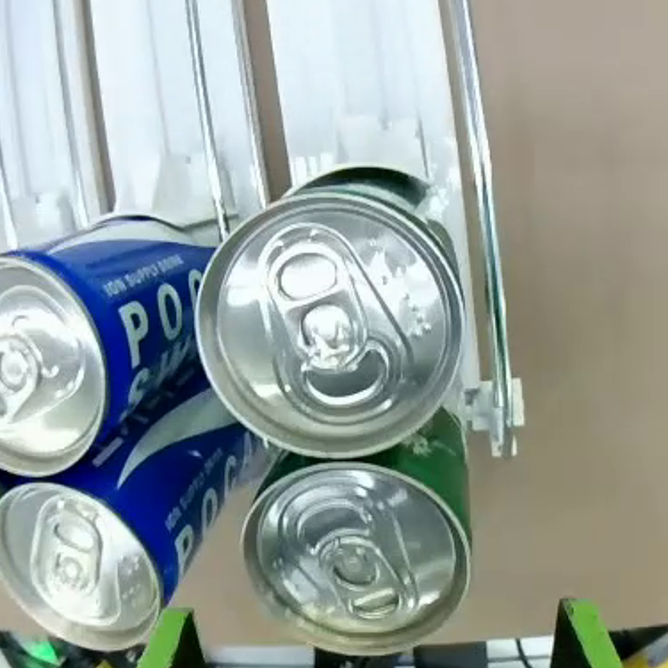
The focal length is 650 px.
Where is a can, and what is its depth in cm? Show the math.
Position in the image: (330, 332)
Edges: (290, 192), (376, 449)
Apparent size = sqrt((376 - 290)^2 + (449 - 192)^2) = 271 px
Real size: about 5.1 cm
Depth = focal length * real size / apparent size = 650 * 5.1 / 271 = 12.2 cm
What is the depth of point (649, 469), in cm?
28.0
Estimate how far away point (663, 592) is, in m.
0.306
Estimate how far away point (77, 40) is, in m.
0.217
